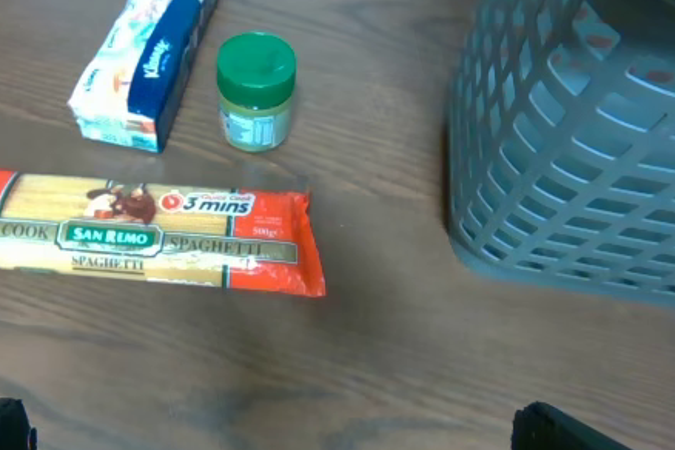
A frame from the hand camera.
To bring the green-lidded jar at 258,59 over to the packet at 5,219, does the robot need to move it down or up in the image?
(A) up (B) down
B
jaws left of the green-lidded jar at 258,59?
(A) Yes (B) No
B
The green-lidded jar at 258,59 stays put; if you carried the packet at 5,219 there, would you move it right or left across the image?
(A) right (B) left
A
